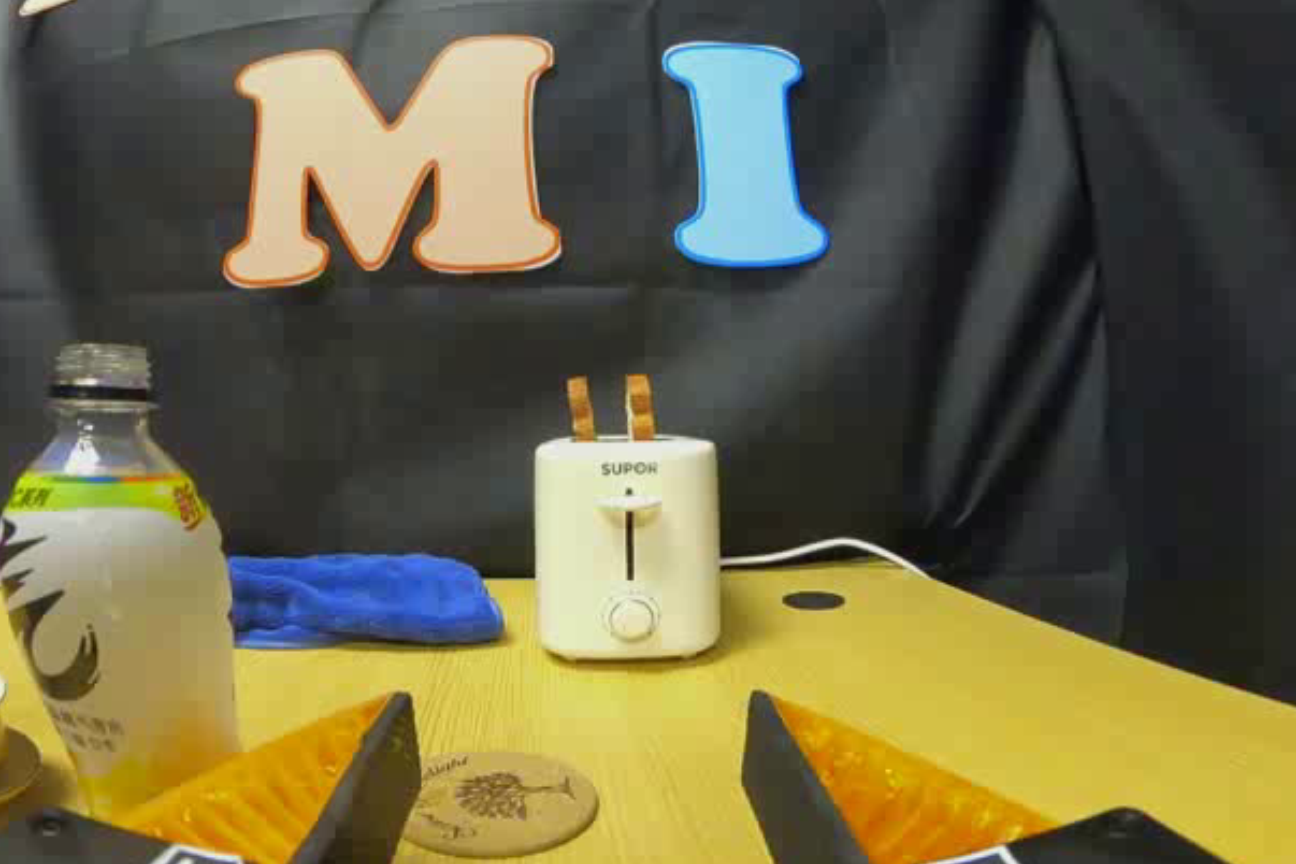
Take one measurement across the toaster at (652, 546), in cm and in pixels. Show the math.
True size ≈ 12.7 cm
Edges: (536, 546), (718, 546)
Size in the image = 718 - 536 = 182 px
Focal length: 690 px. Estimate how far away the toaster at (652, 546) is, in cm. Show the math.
Depth = focal length * true size / size in the image = 690 * 12.7 / 182 = 48.1 cm
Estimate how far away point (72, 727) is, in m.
0.12
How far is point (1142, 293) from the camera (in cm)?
67.1
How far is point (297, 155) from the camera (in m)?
0.67
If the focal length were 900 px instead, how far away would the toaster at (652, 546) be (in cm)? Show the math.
Depth = focal length * true size / size in the image = 900 * 12.7 / 182 = 62.8 cm
